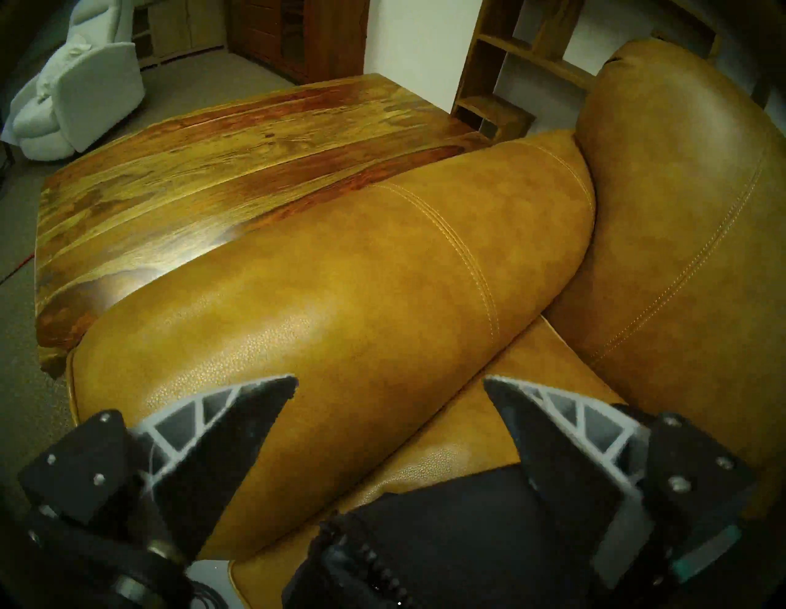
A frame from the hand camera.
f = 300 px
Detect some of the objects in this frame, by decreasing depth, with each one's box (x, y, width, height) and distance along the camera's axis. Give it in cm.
- brown wooden cabinet: [227, 0, 142, 83], 164.5 cm
- wooden shelf: [457, 94, 78, 47], 126.1 cm
- wooden shelf: [478, 34, 117, 57], 92.1 cm
- brown leather sofa: [68, 41, 718, 566], 37.4 cm

